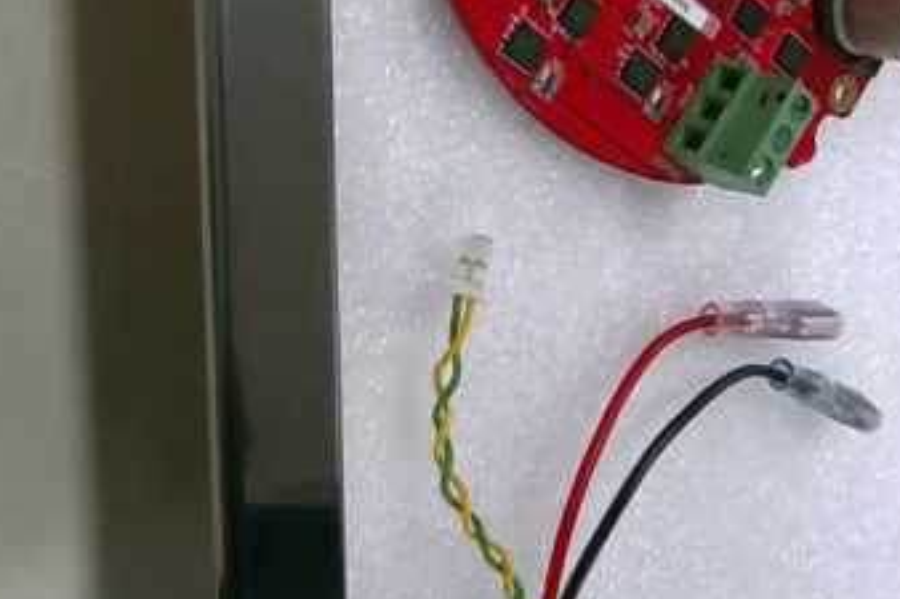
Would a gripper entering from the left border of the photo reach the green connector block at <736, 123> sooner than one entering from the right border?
no
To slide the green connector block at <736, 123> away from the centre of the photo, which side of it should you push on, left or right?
left
